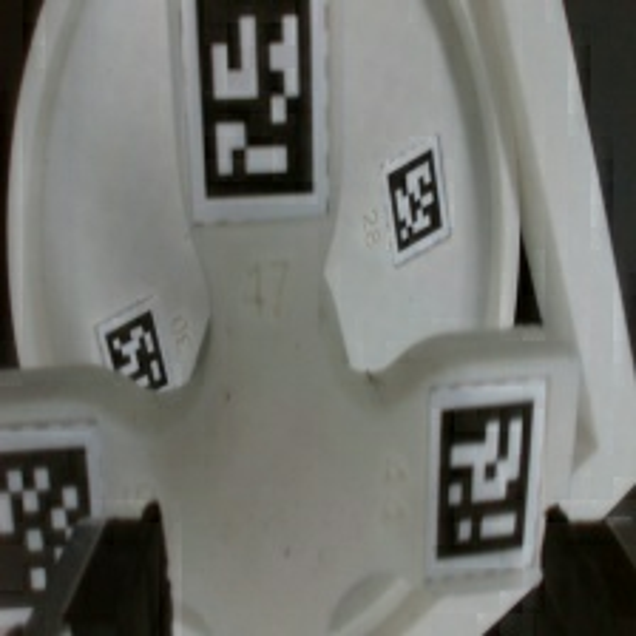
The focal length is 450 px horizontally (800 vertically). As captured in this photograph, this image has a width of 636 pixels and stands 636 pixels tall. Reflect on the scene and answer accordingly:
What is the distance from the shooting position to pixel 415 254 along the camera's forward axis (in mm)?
199

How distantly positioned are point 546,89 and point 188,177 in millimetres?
140

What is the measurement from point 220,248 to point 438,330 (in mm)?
144

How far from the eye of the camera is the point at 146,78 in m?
0.177

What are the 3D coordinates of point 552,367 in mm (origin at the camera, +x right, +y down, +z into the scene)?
(47, 6, 93)

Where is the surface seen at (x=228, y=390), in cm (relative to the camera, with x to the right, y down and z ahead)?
(-1.8, 0.8, 8.4)

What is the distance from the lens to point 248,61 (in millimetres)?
78

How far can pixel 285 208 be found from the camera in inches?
3.22

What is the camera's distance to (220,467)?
0.280ft

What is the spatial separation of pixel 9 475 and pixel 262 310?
0.168 ft

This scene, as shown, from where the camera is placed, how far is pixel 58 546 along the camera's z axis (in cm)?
8.8

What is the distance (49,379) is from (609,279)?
0.192 meters

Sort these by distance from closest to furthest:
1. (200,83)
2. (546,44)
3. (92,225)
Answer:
1. (200,83)
2. (546,44)
3. (92,225)

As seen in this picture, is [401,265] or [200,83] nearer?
[200,83]

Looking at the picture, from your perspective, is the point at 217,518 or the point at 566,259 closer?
the point at 217,518

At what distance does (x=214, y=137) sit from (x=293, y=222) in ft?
0.053

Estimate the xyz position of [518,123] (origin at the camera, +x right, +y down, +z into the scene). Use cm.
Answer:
(7.5, -4.1, 17.4)

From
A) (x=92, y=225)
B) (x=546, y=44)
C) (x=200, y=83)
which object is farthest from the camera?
(x=92, y=225)

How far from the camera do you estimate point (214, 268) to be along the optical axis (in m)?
0.082

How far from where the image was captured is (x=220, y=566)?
8.9 centimetres

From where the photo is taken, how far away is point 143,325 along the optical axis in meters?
0.192

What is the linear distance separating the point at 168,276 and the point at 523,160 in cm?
14.7

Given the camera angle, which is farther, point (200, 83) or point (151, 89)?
point (151, 89)
